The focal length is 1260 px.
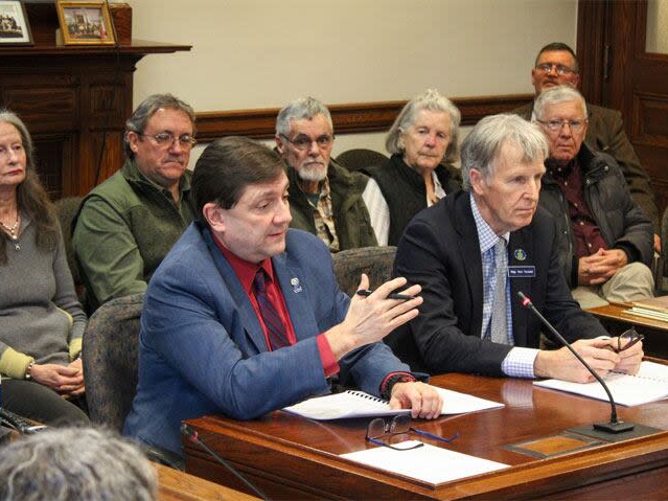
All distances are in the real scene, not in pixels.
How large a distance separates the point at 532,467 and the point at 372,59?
168 inches

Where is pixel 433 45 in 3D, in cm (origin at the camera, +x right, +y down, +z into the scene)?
(52, -107, 659)

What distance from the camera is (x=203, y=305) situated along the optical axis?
2.65 metres

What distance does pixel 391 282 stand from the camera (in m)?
2.60

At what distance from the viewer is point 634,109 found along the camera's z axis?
7002 mm

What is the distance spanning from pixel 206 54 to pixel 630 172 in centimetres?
201

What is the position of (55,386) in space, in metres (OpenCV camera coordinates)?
(-0.81, 0.39, 3.66)

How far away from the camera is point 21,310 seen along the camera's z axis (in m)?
3.83

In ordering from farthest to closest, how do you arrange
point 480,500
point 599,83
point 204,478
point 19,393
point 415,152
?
point 599,83 → point 415,152 → point 19,393 → point 204,478 → point 480,500

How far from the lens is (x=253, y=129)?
5.87 meters

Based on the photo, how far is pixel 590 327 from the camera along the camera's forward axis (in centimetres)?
336

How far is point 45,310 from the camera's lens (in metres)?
3.89

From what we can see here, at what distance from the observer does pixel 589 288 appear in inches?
189

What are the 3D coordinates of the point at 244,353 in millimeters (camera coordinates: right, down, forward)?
(-191, 218, 2687)

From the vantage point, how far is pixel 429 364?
10.5 feet

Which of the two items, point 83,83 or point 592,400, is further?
point 83,83

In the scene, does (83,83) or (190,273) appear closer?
(190,273)

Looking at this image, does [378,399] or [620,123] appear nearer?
[378,399]

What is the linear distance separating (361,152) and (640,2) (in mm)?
2194

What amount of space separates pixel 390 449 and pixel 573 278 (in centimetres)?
247

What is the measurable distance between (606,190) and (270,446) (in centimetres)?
288

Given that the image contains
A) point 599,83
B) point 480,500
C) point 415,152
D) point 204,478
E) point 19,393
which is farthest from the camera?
point 599,83

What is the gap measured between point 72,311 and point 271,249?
56.9 inches
